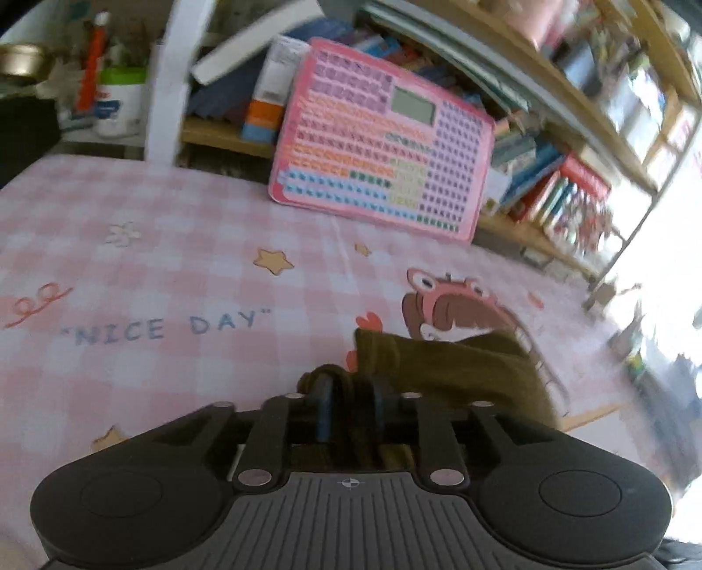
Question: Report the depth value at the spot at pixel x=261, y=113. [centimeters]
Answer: 37.0 centimeters

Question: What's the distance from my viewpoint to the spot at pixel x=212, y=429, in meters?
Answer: 0.075 meters

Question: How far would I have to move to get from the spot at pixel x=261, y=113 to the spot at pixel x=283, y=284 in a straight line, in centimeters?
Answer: 24.8 centimeters

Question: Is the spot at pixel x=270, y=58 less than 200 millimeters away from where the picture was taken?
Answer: no

